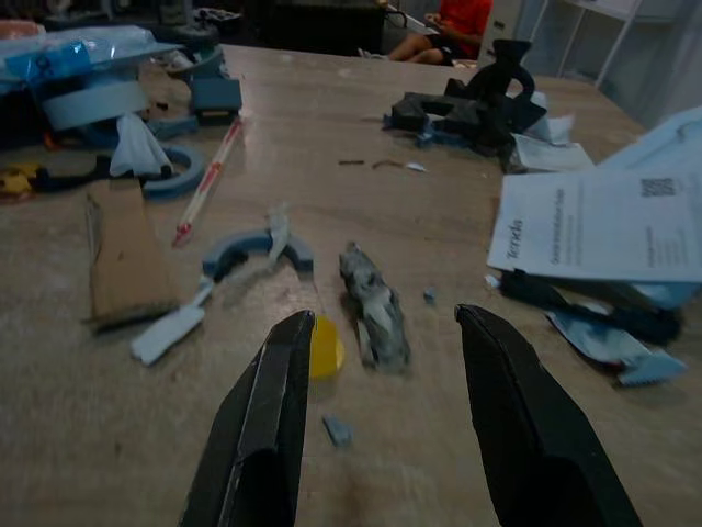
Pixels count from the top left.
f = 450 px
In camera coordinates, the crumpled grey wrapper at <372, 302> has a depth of 24.6 cm.
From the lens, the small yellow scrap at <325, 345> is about 22.7 cm away.
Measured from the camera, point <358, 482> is 18.7 cm away.
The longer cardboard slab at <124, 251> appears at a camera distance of 27.9 cm.
